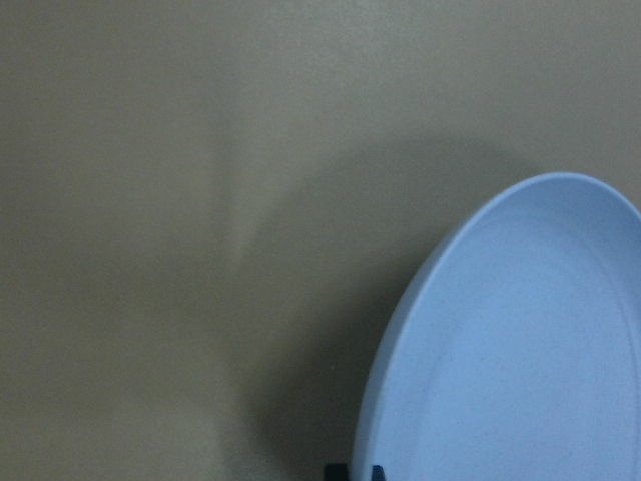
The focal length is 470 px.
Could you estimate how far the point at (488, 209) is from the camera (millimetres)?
179 millimetres.

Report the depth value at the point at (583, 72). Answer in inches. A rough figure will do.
10 inches.

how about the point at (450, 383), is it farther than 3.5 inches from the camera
Yes.

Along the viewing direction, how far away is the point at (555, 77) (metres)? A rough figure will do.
0.24 metres.

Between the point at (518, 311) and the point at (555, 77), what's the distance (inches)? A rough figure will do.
5 inches.

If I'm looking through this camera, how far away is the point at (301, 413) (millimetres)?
191 millimetres.

